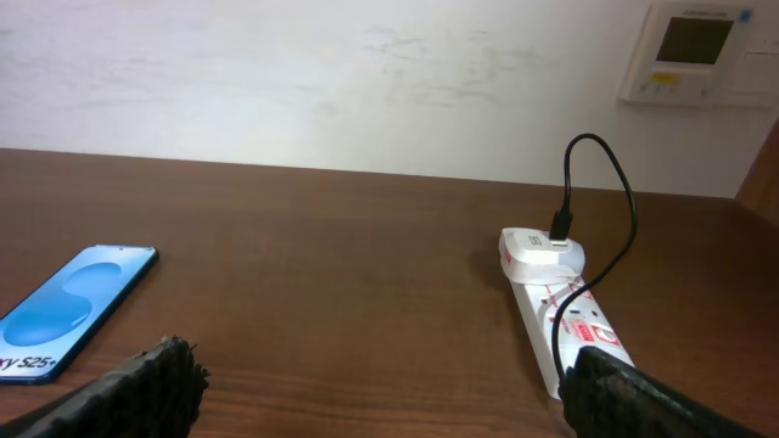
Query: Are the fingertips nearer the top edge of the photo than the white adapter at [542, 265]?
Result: No.
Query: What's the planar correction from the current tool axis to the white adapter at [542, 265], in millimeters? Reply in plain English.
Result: The in-plane displacement from the gripper axis to the white adapter at [542, 265] amounts to 136 mm right and 112 mm down.
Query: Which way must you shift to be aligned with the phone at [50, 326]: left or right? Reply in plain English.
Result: In this image, the phone at [50, 326] sits on the gripper's left.
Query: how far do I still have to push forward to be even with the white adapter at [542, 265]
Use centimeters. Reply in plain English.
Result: Depth-wise, along the approach, the white adapter at [542, 265] lies in front of the fingers by 22.8 cm.
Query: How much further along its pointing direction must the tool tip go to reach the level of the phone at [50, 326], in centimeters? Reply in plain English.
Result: Ignoring sideways offset, the phone at [50, 326] is ahead of the fingertips along the gripper's pointing direction by 16.4 cm.
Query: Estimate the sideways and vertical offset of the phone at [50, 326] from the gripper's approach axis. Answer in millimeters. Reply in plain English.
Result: To center the phone at [50, 326] on the tool axis, the gripper moves 259 mm left and 130 mm down.
